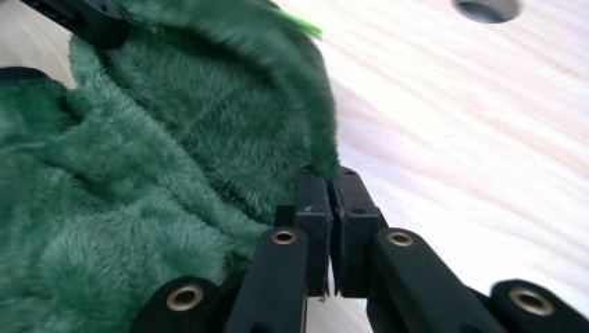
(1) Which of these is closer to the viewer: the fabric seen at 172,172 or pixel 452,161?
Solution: The fabric seen at 172,172, I think.
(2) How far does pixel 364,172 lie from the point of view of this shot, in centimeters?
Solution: Somewhere near 17.2 centimeters.
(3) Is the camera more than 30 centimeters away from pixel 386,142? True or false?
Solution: false
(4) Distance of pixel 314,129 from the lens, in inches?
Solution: Roughly 4.2 inches from the viewpoint.
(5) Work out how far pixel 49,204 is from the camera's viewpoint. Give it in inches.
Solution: Depth: 5.1 inches.
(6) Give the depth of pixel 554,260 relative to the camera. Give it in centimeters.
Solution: 14.8 centimeters or so.
